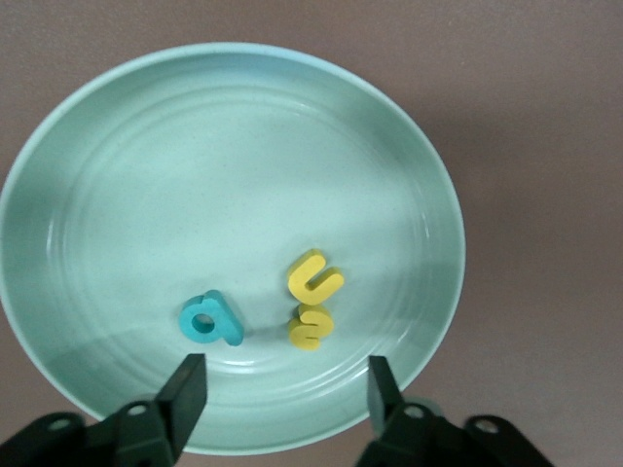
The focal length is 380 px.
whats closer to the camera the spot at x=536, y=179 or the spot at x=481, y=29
The spot at x=481, y=29.
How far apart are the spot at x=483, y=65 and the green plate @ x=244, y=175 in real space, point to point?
That's roughly 11.7 centimetres.
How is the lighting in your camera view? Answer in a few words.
Fairly even, with soft shadows
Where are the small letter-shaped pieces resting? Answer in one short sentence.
They are resting on the round plate.
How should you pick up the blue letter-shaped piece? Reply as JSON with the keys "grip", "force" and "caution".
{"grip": "pinch it by its opposite sides from above", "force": "gentle", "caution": "avoid pressing the fingers into the plate"}
